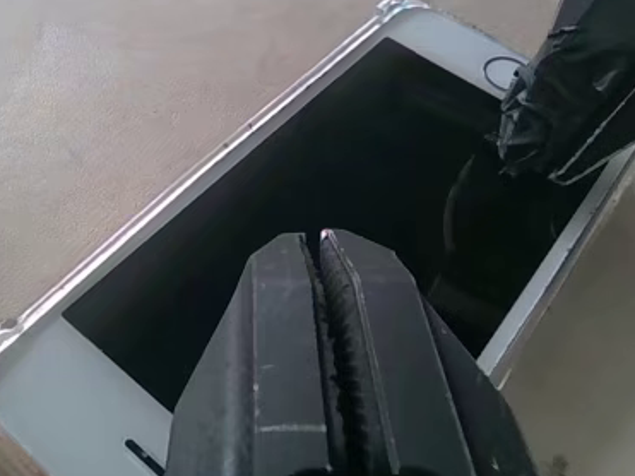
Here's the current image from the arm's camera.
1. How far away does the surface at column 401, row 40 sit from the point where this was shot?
Roughly 14.8 cm from the viewpoint.
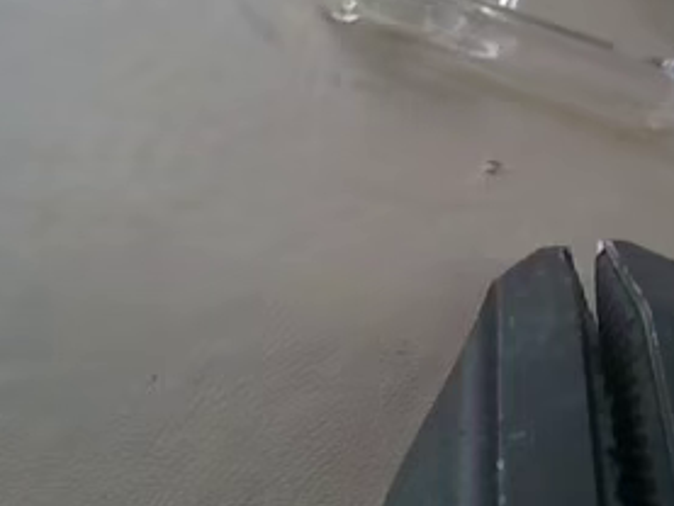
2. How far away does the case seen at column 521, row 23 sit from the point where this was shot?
Roughly 12.7 cm from the viewpoint.
